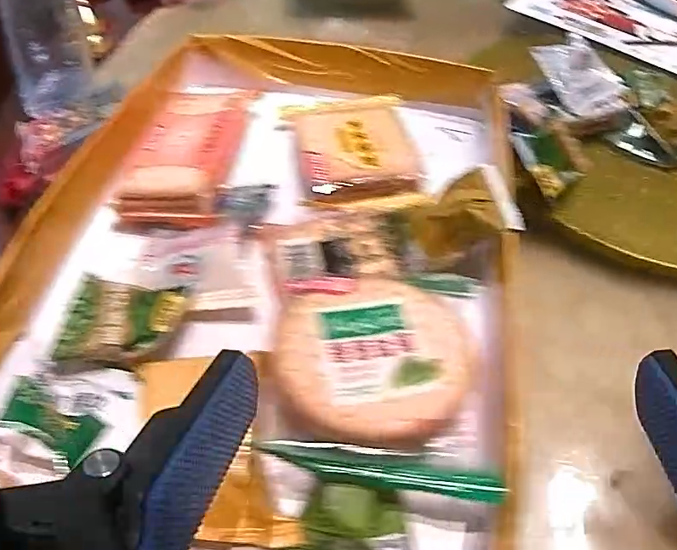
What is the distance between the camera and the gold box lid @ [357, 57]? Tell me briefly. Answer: About 34 centimetres from the camera.
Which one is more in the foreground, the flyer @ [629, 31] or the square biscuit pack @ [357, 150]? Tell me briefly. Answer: Looks like the square biscuit pack.
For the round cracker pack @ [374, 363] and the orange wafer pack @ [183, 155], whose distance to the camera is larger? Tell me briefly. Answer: The orange wafer pack, I'd say.
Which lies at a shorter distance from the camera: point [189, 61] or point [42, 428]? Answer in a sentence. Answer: It looks like point [42, 428] is nearer.
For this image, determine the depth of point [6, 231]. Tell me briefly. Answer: Approximately 33 centimetres.
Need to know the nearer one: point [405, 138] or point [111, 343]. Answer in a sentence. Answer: I'd say point [111, 343].
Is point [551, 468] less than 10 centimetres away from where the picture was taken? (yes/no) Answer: no
